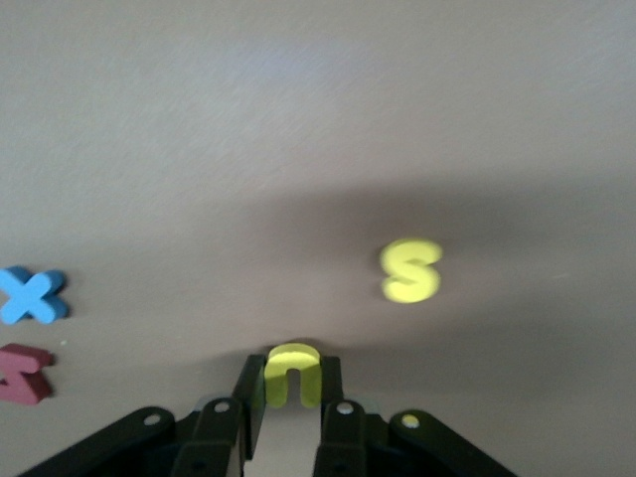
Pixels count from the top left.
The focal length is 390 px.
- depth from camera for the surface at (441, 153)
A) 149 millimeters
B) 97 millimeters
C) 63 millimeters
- A) 149 millimeters
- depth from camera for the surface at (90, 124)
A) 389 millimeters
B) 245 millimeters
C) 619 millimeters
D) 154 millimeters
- D) 154 millimeters
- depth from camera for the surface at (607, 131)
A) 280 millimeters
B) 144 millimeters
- B) 144 millimeters
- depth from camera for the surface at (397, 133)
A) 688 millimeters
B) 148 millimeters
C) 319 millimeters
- B) 148 millimeters
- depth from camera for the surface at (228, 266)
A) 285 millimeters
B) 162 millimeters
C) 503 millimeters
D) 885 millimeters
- B) 162 millimeters
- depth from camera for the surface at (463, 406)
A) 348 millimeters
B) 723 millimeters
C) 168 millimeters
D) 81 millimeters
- C) 168 millimeters
